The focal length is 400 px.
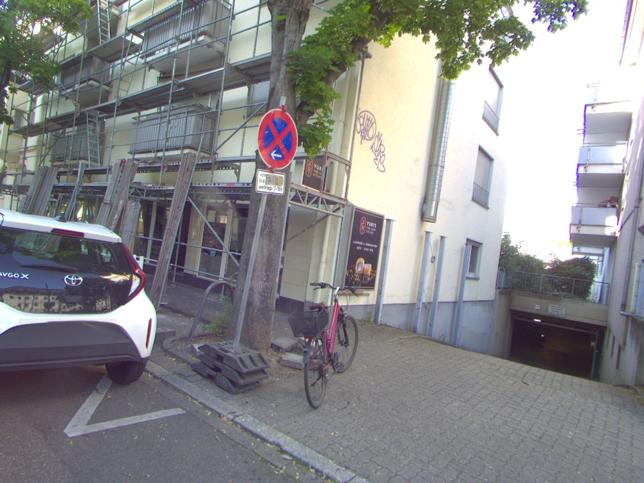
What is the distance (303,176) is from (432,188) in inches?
181

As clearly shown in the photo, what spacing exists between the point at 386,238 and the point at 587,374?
64.2ft

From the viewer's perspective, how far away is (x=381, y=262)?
9301 millimetres

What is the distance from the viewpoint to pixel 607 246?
2244 cm

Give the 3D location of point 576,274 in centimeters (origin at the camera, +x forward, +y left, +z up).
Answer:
(2094, -1311, -165)

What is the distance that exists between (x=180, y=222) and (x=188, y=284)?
3469mm

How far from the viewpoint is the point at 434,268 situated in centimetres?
1180

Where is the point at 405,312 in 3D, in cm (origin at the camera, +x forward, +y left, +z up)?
(1063, -224, -182)

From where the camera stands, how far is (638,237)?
446 inches

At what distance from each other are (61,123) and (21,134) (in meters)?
4.85

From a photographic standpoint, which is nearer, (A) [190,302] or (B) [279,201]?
(B) [279,201]

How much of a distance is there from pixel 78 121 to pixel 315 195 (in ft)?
43.6

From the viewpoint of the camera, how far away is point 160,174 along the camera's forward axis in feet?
39.6

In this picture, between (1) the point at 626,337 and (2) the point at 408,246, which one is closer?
(2) the point at 408,246

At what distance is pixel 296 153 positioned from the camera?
4.40 m

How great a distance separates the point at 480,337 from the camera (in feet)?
53.2

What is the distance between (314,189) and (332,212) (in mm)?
925

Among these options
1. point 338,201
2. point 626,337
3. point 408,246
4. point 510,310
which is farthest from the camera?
point 510,310

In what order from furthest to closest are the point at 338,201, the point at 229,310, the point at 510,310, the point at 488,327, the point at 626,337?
the point at 510,310 → the point at 488,327 → the point at 626,337 → the point at 229,310 → the point at 338,201

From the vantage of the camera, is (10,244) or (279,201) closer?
(10,244)

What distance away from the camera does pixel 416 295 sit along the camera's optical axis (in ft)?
35.9

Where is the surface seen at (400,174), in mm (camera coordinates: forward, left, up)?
(9614, -1877, 1549)

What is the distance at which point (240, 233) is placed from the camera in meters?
12.9
